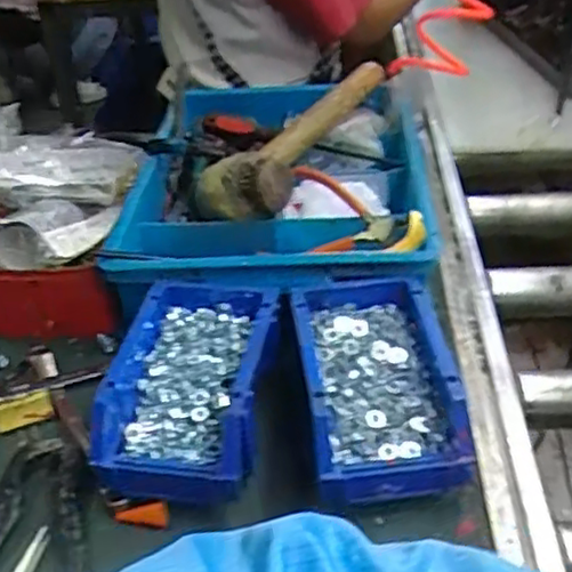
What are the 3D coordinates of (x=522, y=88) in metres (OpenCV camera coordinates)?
(0.329, -0.275, 1.020)

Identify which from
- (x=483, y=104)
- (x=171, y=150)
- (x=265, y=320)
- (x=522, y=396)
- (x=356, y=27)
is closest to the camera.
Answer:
(x=265, y=320)

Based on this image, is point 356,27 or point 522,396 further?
point 356,27

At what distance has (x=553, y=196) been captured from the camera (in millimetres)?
864

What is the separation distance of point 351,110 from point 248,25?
37.3cm

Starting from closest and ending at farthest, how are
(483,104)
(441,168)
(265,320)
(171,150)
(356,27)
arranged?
1. (265,320)
2. (171,150)
3. (441,168)
4. (483,104)
5. (356,27)

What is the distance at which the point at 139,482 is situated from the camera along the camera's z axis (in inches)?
19.90

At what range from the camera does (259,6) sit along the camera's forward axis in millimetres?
1079

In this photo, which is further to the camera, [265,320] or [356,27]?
[356,27]

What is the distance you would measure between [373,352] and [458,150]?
52.6cm

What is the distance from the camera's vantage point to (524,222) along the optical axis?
87.9cm

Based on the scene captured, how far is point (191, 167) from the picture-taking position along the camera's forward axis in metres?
0.80

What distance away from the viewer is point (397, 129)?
32.95 inches

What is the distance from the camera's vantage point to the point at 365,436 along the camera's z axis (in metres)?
0.51

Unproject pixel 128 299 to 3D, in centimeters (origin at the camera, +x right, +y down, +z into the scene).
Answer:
(-13.2, 1.1, 62.2)

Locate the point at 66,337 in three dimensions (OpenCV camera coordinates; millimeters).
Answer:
(-196, 46, 667)

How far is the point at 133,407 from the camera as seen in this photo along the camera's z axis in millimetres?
548

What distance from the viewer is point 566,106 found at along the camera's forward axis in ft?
3.28

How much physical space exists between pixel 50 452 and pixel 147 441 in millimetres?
77

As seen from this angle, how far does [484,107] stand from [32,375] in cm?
71.4

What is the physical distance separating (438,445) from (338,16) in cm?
82.2

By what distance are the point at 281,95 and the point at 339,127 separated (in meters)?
0.12

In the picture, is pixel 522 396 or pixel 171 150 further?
pixel 171 150
